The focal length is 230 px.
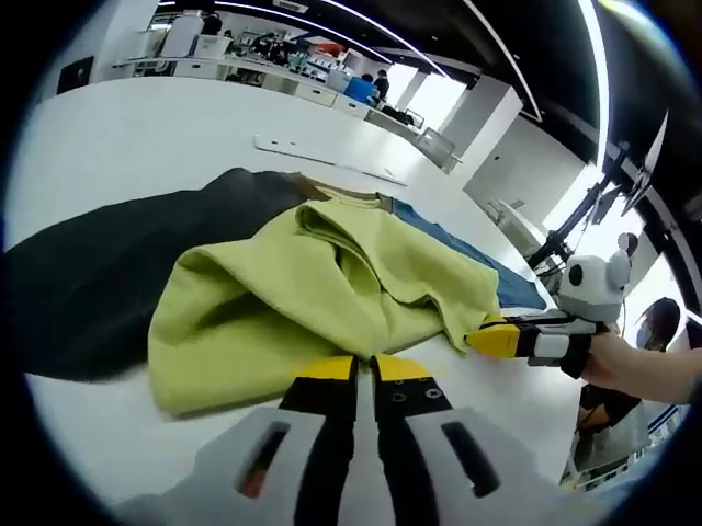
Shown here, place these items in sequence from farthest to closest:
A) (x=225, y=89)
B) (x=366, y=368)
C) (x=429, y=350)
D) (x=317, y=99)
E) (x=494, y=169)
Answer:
(x=494, y=169)
(x=317, y=99)
(x=225, y=89)
(x=429, y=350)
(x=366, y=368)

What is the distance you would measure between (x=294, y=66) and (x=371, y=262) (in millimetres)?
5727

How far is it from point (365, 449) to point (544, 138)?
558.2 centimetres

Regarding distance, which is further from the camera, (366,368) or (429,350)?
(429,350)

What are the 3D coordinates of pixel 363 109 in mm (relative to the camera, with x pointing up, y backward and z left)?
(1504, -2009, -14)

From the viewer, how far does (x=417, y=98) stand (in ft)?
15.811

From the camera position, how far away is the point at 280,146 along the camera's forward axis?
0.946 ft

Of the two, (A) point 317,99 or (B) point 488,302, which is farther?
(A) point 317,99

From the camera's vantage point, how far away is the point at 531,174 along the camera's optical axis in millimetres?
3587

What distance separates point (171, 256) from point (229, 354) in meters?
0.072

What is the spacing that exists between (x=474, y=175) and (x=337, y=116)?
4.890 metres

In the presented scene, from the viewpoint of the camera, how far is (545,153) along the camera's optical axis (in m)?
3.276

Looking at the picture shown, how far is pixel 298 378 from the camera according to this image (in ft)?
0.283

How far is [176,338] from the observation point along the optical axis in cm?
7.5

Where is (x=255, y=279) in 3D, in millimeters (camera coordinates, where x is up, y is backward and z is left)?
(-11, -100, 50)

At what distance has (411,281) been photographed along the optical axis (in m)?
0.198

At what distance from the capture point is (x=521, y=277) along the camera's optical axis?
1.396 ft

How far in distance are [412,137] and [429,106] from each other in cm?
305.5

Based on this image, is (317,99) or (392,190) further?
(317,99)

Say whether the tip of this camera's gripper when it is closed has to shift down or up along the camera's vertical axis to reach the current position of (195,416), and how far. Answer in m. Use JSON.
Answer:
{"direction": "down", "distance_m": 0.021}

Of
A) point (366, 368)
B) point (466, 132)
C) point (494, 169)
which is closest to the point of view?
point (366, 368)

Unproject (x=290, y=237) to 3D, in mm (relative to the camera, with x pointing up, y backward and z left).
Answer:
(12, -134, 43)

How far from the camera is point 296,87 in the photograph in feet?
5.243

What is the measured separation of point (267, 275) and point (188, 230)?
78 millimetres

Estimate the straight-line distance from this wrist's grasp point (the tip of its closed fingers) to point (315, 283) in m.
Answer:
0.043

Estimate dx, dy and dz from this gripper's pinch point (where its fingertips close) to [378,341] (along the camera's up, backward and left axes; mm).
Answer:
(1, -4, -12)

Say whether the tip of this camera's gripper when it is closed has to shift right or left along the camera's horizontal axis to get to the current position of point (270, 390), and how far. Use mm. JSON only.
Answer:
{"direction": "left", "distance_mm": 41}
